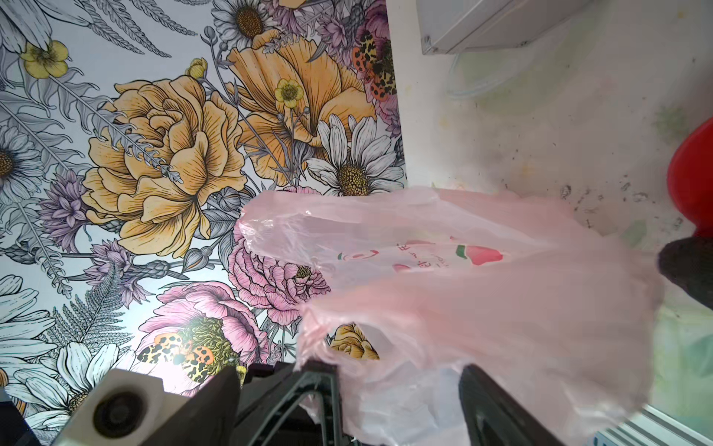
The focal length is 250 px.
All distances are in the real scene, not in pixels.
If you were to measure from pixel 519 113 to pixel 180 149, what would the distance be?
2.000 ft

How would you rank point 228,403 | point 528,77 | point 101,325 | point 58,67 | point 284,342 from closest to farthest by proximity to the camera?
point 228,403
point 528,77
point 58,67
point 101,325
point 284,342

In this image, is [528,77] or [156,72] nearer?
[528,77]

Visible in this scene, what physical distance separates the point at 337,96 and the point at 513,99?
381mm

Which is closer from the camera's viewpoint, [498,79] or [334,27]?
[498,79]

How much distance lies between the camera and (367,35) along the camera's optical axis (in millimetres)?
600

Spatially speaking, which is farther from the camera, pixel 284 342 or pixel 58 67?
pixel 284 342

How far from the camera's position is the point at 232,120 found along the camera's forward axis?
0.533 metres

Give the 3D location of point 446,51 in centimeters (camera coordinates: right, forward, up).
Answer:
(11.2, 29.0, 19.7)

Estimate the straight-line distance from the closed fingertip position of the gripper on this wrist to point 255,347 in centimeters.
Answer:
64.4

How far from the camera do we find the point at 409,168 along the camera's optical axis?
2.054ft

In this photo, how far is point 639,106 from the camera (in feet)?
0.819

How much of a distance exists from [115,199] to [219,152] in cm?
20.9

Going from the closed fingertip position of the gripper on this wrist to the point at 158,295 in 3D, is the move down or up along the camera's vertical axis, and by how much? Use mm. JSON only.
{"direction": "down", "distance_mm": 75}

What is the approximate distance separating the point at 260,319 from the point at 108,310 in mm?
304

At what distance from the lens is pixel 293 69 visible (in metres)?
0.557

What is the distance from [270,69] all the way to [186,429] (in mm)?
622

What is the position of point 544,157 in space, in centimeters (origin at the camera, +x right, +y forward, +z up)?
(26.5, 34.1, 9.7)

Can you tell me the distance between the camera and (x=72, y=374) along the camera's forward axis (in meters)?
0.510

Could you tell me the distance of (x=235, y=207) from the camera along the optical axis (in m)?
0.566

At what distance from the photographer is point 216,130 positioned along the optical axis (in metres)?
0.526

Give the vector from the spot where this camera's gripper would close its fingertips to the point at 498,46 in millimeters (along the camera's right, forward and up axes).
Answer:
(184, 215, 267)

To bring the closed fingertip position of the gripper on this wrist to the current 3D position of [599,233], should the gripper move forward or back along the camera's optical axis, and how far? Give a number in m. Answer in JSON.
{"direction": "forward", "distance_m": 0.211}

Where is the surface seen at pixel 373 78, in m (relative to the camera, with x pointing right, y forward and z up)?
(0.057, 0.623, 0.360)

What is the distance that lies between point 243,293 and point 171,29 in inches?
20.52

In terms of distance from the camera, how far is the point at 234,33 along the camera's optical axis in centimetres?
50.8

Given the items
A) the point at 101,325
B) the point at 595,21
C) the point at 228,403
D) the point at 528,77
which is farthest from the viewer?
the point at 101,325
